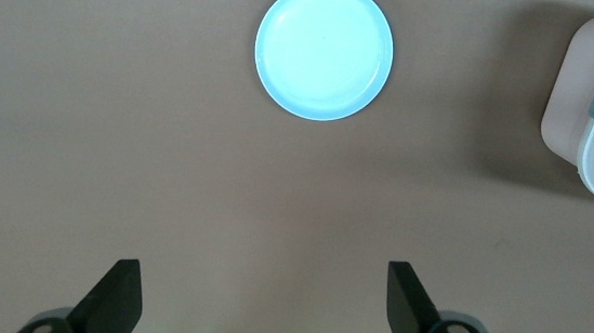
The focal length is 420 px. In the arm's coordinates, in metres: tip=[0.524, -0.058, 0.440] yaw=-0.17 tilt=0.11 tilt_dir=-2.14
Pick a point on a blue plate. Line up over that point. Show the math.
Blue plate: pixel (325, 52)
Going straight down, the gripper lands at: (295, 113)
Offset right in the picture ≈ 0.041 m
Offset up in the picture ≈ 0.083 m
Picture right, in the arm's axes = (cos(yaw), sin(yaw)) = (cos(-0.17), sin(-0.17)) = (0.986, -0.169)
Picture up, in the arm's axes = (-sin(yaw), cos(yaw)) = (0.169, 0.986)
Move = offset right × picture right + offset up × picture up = 0.041 × (0.986, -0.169) + 0.083 × (0.169, 0.986) = (0.054, 0.075) m
Target = tip + move = (0.524, -0.058) + (0.054, 0.075) = (0.578, 0.017) m
Distance to move = √(0.054² + 0.075²) = 0.092 m
Lined up to begin with (within 0.02 m)? 0.092 ≥ 0.02, so no
